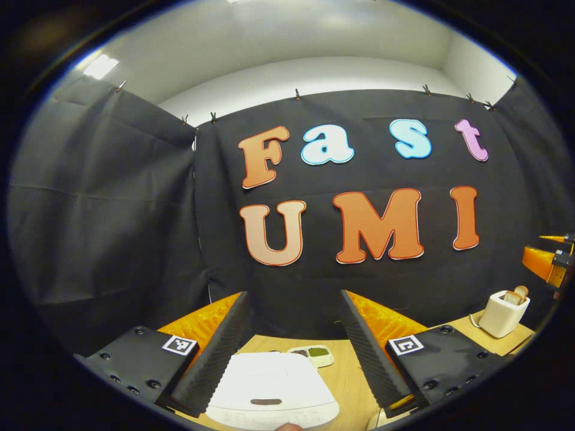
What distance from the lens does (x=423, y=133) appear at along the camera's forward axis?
0.646 m

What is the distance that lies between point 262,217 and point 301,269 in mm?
323

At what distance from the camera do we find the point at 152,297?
23.52 inches

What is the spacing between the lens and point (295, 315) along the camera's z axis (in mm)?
776

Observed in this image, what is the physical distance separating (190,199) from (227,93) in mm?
976

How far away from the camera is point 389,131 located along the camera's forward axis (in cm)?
68.8

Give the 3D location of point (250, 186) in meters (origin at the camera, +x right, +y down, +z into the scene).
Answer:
(-0.184, -0.164, 0.930)

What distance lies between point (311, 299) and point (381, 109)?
1057mm

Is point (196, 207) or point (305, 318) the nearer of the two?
point (305, 318)

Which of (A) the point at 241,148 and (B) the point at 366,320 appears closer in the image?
(B) the point at 366,320

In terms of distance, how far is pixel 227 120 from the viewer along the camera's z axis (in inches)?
41.71

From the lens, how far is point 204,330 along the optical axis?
82mm

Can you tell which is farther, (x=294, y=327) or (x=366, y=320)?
(x=294, y=327)

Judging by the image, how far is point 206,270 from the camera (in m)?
0.986

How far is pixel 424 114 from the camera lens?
652mm

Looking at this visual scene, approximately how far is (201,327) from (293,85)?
1.442 metres

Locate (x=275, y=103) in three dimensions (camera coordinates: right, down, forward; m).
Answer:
(-0.074, -0.753, 0.948)

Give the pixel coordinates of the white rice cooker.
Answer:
(269, 389)
